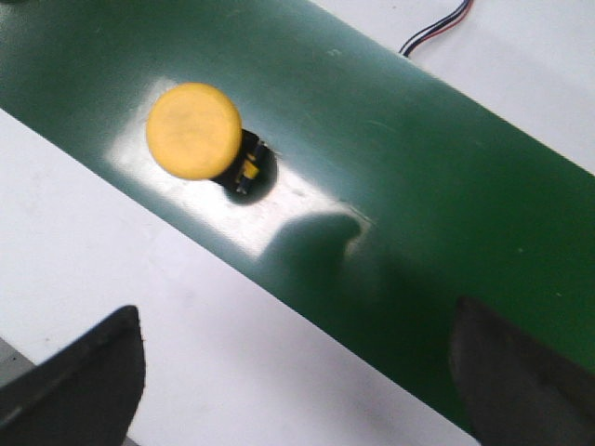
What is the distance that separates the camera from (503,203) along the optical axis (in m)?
0.24

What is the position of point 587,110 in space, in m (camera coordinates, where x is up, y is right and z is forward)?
(0.067, 0.191, 0.302)

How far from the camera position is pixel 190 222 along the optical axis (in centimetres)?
25.0

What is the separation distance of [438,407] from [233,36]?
225 mm

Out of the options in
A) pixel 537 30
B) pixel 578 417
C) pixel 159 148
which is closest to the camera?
pixel 578 417

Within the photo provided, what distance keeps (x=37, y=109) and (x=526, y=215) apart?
10.65 inches

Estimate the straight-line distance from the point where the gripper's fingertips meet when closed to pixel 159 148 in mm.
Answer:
81

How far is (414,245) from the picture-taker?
24.1 centimetres

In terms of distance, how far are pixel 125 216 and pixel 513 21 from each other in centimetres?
29.5

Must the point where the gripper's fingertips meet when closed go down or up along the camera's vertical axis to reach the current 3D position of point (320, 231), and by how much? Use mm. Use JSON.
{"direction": "up", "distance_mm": 21}

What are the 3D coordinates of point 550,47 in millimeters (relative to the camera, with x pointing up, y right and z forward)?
(109, 169, 305)

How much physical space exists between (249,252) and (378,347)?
8.5cm

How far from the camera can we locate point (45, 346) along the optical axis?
1.068 ft

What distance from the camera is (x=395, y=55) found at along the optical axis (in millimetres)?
244

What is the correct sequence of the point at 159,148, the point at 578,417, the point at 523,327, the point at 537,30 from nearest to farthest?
the point at 578,417 → the point at 159,148 → the point at 523,327 → the point at 537,30

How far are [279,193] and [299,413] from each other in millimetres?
162

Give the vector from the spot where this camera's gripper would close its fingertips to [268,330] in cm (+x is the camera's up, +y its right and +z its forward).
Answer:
(-4.9, -2.1, 19.9)

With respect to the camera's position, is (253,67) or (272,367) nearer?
(253,67)

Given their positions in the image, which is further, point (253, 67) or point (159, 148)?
point (253, 67)

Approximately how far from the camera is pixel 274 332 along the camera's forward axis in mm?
316

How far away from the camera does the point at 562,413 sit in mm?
71

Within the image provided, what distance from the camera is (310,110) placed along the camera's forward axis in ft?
0.81

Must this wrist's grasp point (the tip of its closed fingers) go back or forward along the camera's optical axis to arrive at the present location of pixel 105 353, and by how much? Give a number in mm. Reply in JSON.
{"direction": "back", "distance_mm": 25}

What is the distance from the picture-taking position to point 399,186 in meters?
0.24

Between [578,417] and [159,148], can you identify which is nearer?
[578,417]

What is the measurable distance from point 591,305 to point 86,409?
242mm

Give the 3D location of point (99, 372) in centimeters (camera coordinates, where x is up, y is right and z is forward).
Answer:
(-3.1, -3.8, 9.0)
